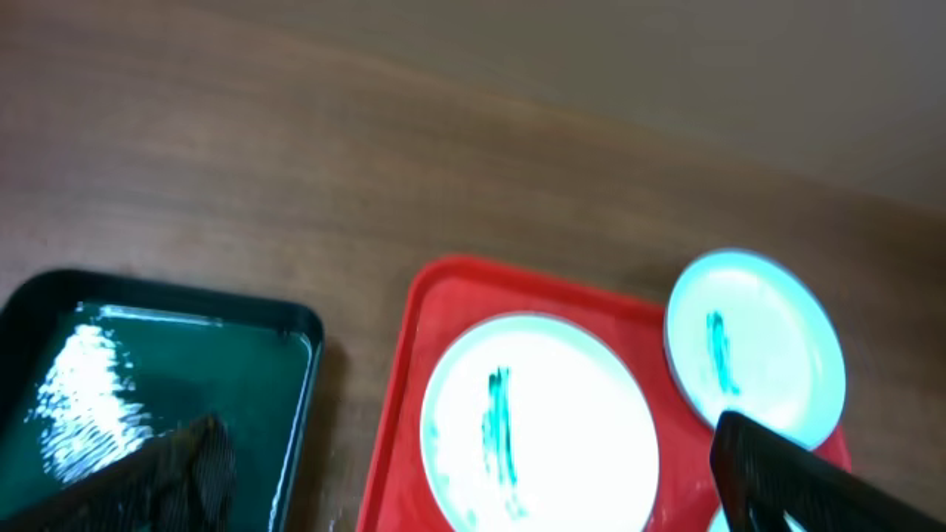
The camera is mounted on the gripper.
**What's the lateral misalignment of the white plate at x=577, y=435 relative to the jaws?
1) right: 0.081 metres 2) left: 0.081 metres**
1) right: 0.081 metres

**Robot, how far are your fingertips from the red tray at x=467, y=288?
1) 0.074 metres 2) 0.325 metres 3) 0.155 metres 4) 0.035 metres**
2) 0.325 metres

**how far forward along the tool axis is the white plate at x=577, y=435 relative to the finger tips
1) 0.362 metres 2) 0.209 metres**
2) 0.209 metres

